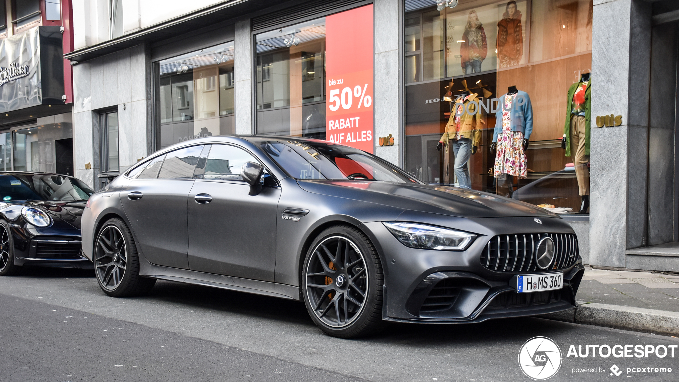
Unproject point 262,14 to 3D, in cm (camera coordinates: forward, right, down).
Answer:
(1313, -159, -366)

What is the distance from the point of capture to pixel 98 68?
18.0m

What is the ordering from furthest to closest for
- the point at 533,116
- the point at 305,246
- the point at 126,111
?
the point at 126,111 → the point at 533,116 → the point at 305,246

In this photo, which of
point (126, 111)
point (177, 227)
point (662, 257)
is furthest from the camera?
point (126, 111)

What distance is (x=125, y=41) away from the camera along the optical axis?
16156 millimetres

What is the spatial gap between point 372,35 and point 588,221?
494 centimetres

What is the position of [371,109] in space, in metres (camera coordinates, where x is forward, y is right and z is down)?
(11.14, 0.56, -1.44)

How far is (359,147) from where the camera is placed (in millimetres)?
11406

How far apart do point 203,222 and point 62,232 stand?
3.53 meters

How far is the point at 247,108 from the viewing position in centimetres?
1362

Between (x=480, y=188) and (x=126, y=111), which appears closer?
(x=480, y=188)

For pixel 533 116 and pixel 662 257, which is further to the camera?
pixel 533 116

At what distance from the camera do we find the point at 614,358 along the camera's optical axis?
3936 mm

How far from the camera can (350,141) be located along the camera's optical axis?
11.5 metres

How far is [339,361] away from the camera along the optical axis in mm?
3812

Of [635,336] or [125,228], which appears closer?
[635,336]

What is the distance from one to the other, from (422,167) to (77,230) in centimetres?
552

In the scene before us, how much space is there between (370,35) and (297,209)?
23.4ft

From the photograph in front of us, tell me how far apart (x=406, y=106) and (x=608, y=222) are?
4.04 m

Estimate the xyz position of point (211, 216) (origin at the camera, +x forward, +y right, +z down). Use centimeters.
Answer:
(531, -108, 22)

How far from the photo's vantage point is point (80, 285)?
23.8 ft

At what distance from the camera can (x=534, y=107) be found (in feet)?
31.6

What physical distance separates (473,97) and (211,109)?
699 centimetres
